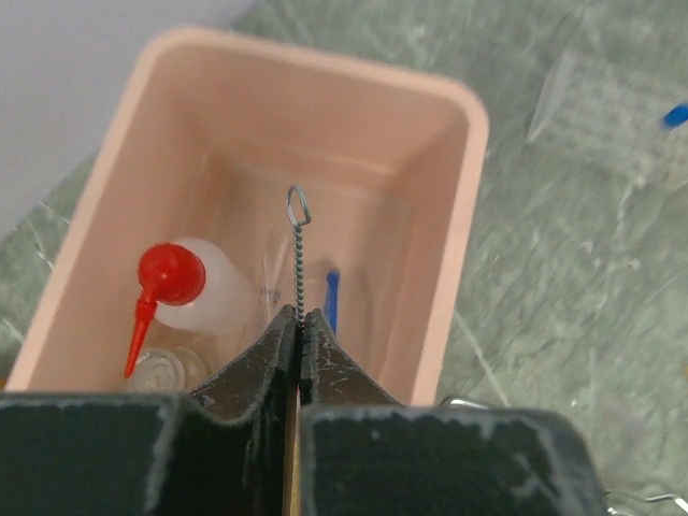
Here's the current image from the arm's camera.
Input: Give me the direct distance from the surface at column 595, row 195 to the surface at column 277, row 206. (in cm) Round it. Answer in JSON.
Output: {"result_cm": 27}
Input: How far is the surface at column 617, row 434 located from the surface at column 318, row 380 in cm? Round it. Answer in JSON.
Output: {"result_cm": 37}
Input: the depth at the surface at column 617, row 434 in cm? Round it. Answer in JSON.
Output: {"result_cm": 36}
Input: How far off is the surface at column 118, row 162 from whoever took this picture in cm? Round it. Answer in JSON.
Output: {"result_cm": 26}
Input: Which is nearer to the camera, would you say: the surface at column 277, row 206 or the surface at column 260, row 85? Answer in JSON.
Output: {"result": "surface at column 260, row 85"}
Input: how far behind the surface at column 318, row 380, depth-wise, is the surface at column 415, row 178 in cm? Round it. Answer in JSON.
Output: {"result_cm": 27}
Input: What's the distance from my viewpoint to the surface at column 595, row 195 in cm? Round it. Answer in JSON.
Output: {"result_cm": 41}
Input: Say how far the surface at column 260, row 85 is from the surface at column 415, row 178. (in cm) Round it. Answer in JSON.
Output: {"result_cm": 13}
